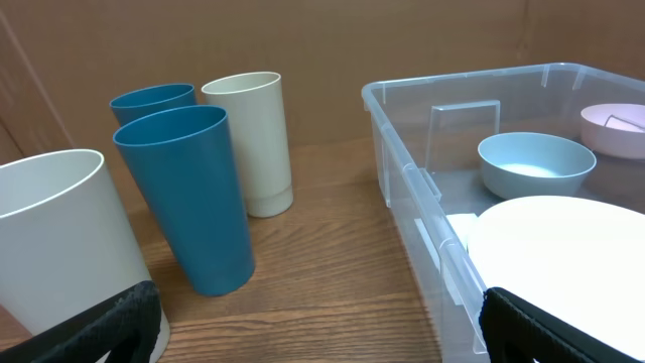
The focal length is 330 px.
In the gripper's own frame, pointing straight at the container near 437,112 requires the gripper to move down.
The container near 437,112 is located 39.4 cm from the end effector's fingertips.
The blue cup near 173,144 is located 18.2 cm from the end effector's fingertips.
